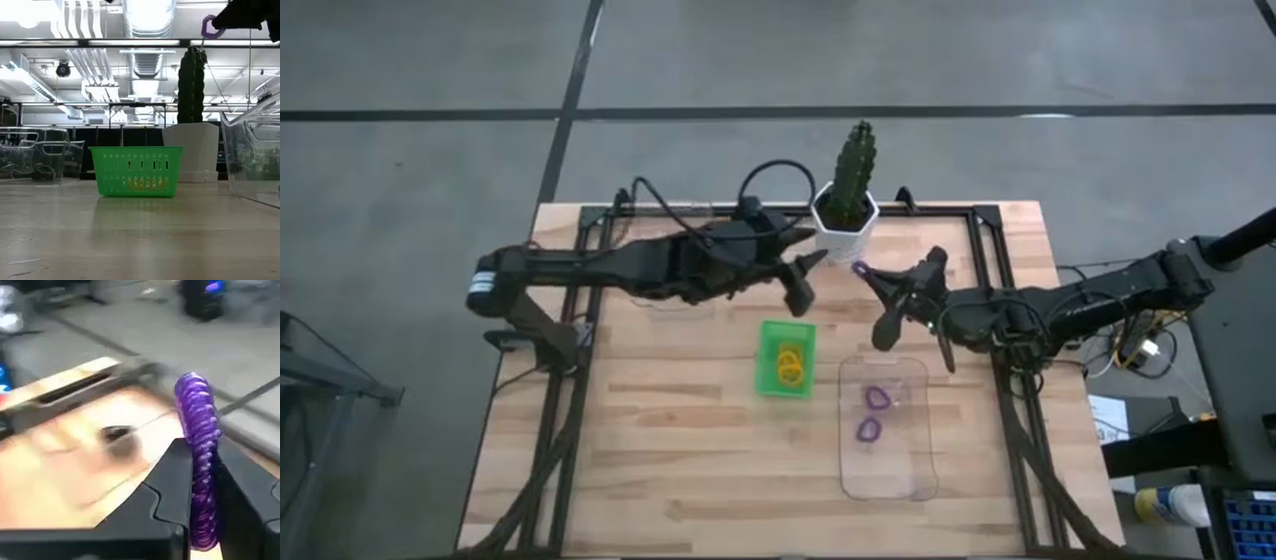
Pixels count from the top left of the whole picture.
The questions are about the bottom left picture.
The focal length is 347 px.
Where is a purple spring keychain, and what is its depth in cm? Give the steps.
Pixel: (196, 438)
Edges: (193, 373), (212, 548)
Size in the image = √((212 − 193)² + (548 − 373)²) = 176 px
Real size ≈ 5.3 cm
Distance = focal length × real size / size in the image = 347 × 5.3 / 176 = 10.4 cm
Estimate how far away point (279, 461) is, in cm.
51.1
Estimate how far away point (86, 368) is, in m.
0.854
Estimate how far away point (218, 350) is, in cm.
315.6
